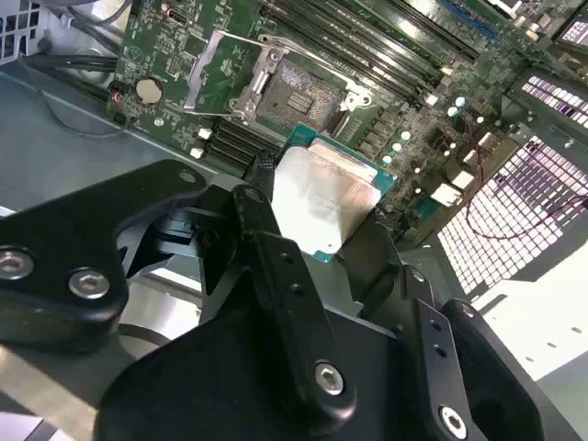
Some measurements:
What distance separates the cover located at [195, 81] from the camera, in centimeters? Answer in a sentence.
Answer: The camera is separated from the cover located at [195, 81] by 24.3 centimeters.
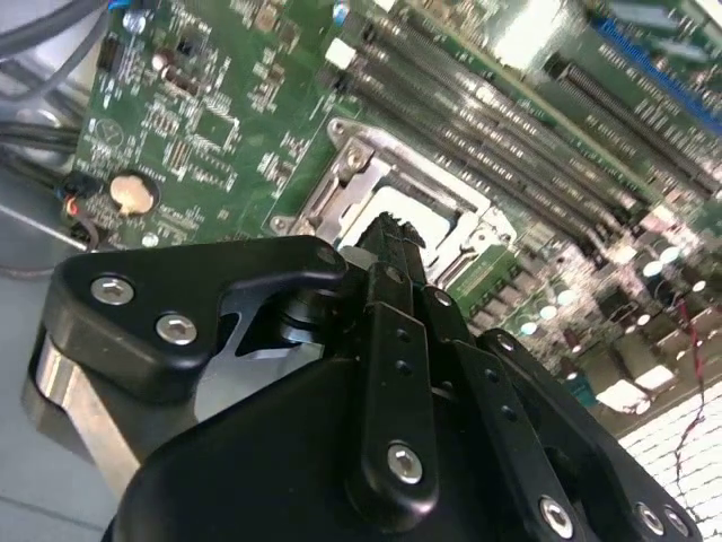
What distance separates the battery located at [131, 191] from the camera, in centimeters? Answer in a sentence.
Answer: The camera is separated from the battery located at [131, 191] by 20.7 centimeters.
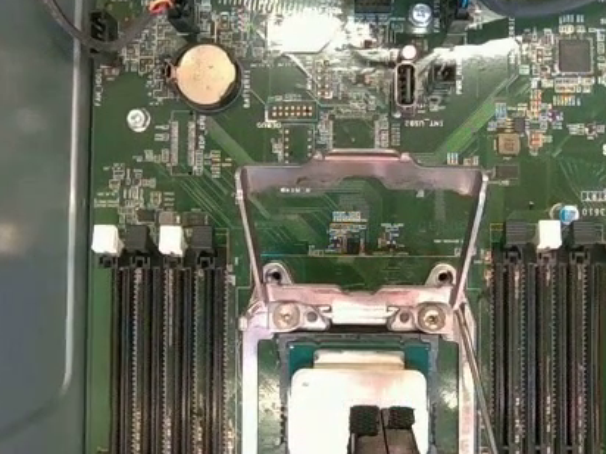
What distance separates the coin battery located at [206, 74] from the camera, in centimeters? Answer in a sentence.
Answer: The camera is separated from the coin battery located at [206, 74] by 19.1 centimeters.
